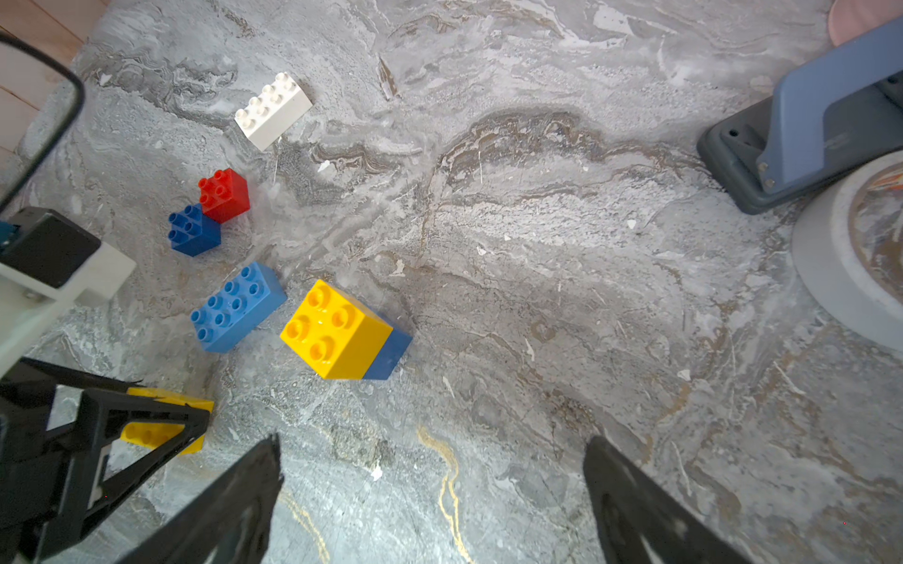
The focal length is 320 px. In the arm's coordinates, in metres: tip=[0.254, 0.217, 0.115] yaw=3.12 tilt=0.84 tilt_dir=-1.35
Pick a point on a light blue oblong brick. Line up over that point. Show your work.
Light blue oblong brick: at (237, 308)
Going straight down, the gripper lands at: (479, 429)
Gap right in the image ≈ -0.173 m
Gap up in the image ≈ 0.073 m
Image right, in the arm's axes = (cos(yaw), sin(yaw)) = (cos(3.12), sin(3.12)) = (-1.000, 0.022)
Image up, in the arm's axes = (-sin(yaw), cos(yaw)) = (-0.022, -1.000)
Move = gap right · image right + gap up · image up = -0.173 · (-1.000, 0.022) + 0.073 · (-0.022, -1.000) = (0.171, -0.077) m
Target = tip + move = (0.254, 0.217) + (0.171, -0.077) = (0.425, 0.140) m
Distance to move = √(0.171² + (-0.077)²) = 0.188 m
Lined up before moving (within 0.02 m)? 0.188 ≥ 0.02, so no
